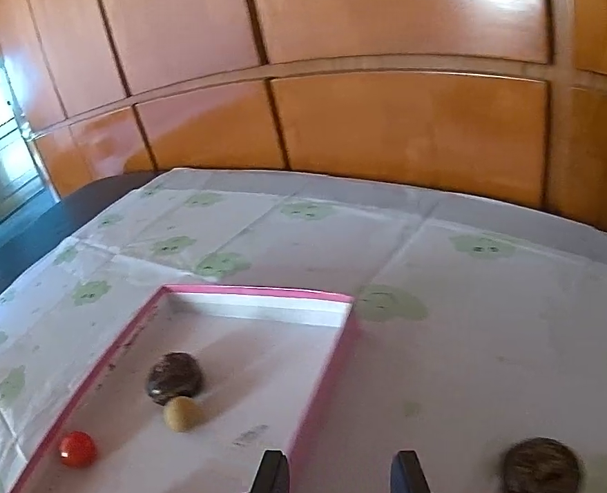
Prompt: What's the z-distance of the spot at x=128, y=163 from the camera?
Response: 947 millimetres

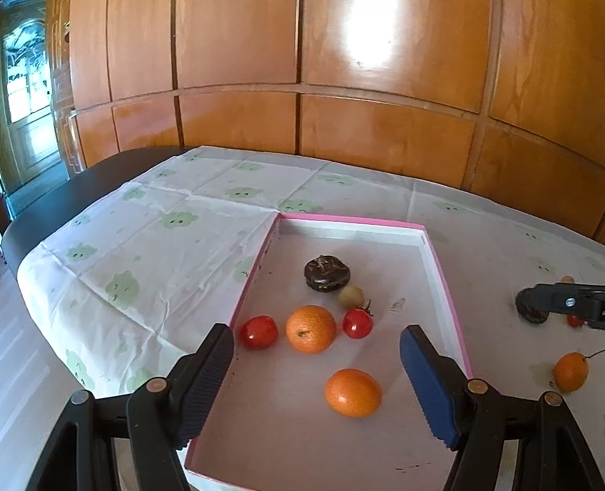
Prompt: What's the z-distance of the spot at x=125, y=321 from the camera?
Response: 245 millimetres

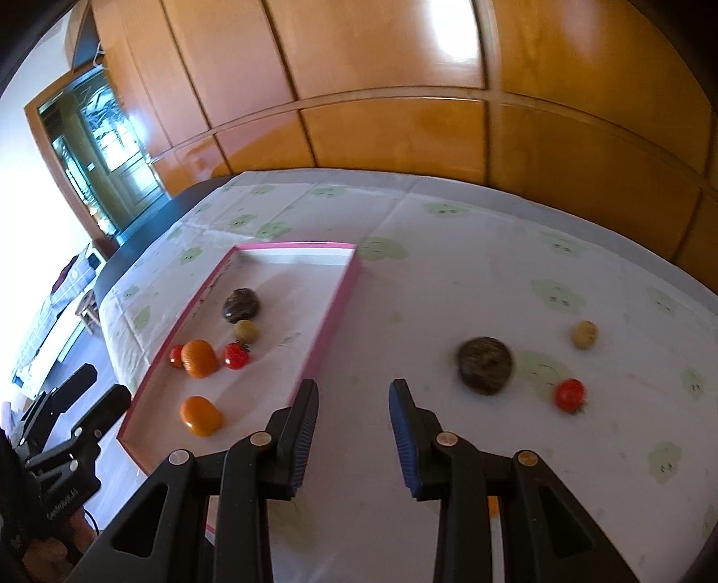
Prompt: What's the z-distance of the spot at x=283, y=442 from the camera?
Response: 75 millimetres

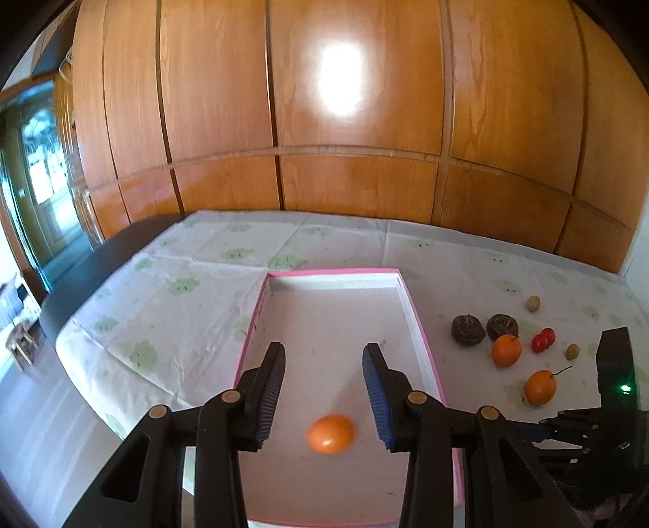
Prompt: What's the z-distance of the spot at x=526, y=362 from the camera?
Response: 232 millimetres

